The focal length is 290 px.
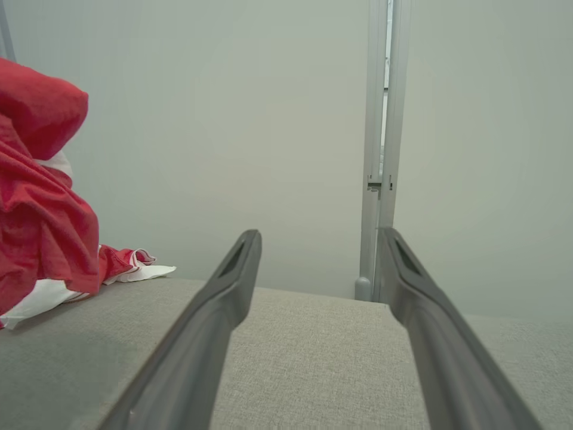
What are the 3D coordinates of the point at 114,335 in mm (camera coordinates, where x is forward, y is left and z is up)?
(372, 210, -148)

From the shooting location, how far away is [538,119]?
53.0 centimetres

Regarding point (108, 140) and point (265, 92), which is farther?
point (108, 140)

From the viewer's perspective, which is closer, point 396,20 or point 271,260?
point 396,20

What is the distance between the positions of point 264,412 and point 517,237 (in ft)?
2.106

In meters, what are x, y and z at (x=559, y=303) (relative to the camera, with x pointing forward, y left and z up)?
(0.613, -0.626, -0.203)

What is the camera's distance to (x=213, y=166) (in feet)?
2.518

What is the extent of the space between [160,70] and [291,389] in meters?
0.755

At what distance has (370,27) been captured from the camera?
0.570 metres

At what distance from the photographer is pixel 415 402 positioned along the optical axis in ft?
0.848

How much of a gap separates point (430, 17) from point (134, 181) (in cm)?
82.5

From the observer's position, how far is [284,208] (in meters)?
0.744

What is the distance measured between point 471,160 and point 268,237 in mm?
505

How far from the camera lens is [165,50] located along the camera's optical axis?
2.344 feet

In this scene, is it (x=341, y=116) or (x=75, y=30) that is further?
(x=75, y=30)

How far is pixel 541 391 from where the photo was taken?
259 mm

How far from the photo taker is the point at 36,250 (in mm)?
240

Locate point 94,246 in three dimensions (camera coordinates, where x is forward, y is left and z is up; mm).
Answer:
(278, 174, -29)

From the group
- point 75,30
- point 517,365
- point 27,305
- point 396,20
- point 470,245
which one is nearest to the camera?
point 517,365

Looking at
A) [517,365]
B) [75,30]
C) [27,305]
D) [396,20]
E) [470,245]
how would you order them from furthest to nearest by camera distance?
[75,30] > [470,245] > [396,20] > [27,305] > [517,365]

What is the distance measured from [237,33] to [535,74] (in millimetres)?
610

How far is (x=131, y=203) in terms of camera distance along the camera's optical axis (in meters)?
0.884

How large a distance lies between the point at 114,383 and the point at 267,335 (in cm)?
16.2
